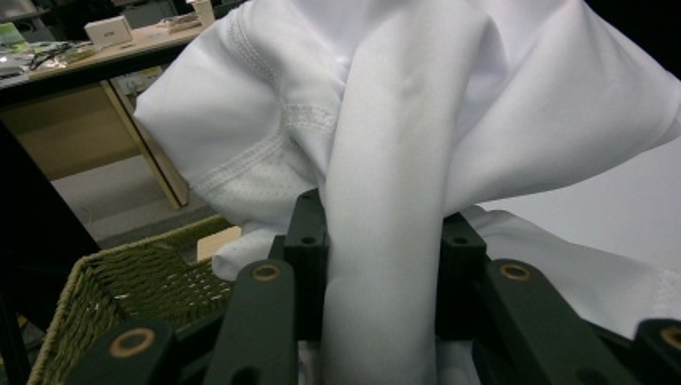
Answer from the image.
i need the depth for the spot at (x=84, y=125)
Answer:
Around 145.8 centimetres.
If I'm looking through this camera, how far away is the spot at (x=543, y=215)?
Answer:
Around 45.3 centimetres.
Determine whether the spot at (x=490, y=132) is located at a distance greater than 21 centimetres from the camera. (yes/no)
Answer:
No.
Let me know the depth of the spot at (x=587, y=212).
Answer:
Around 44.5 centimetres.
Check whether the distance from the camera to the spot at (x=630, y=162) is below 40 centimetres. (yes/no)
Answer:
No.
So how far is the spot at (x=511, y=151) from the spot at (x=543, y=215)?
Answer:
Around 43.2 centimetres.
